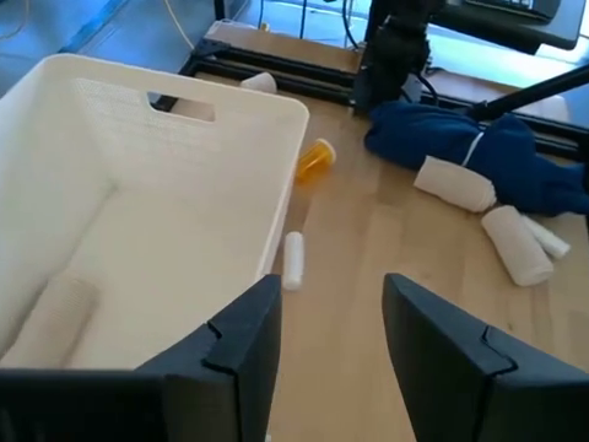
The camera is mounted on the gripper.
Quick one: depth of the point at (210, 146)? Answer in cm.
That's 51 centimetres.
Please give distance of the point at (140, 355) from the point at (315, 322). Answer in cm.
Looks like 21 centimetres.
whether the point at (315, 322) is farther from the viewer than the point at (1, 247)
yes
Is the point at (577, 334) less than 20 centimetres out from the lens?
no
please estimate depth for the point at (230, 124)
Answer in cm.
Close to 47 centimetres.
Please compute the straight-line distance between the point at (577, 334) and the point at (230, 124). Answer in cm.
About 52 centimetres, straight-line.
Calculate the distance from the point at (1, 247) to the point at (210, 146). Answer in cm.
It's about 26 centimetres.
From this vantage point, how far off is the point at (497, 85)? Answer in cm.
The depth is 81 centimetres.
